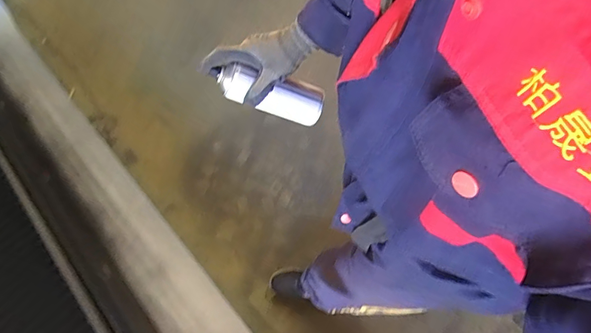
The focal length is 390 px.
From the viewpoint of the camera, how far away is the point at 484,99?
20.0cm

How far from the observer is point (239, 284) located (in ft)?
4.42

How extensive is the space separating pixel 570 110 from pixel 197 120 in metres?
1.66

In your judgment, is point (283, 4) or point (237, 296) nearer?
point (237, 296)

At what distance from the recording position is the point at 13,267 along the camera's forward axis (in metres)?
1.28

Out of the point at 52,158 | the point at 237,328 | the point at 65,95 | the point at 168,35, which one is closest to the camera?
the point at 237,328

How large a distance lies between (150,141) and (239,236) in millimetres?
598

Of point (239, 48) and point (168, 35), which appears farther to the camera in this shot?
point (168, 35)

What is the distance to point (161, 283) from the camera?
129.5 cm

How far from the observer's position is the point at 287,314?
4.200 feet

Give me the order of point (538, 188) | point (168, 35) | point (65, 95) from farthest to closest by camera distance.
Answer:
point (168, 35)
point (65, 95)
point (538, 188)

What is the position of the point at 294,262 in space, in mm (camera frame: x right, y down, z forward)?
(-4, 343, 1379)

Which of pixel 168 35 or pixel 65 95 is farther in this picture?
pixel 168 35

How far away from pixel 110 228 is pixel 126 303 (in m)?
0.30

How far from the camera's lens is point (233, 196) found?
4.838 ft

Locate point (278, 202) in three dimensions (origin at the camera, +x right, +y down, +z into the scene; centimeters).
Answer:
(-6.7, 13.8, 146.9)

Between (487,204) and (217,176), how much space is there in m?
1.35

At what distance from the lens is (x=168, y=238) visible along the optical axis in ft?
4.58

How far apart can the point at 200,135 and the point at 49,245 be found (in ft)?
2.24

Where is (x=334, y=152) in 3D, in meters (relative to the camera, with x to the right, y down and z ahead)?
(0.151, -0.056, 1.499)

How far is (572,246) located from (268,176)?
4.417ft

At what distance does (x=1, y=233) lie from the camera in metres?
1.41

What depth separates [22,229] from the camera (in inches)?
54.31
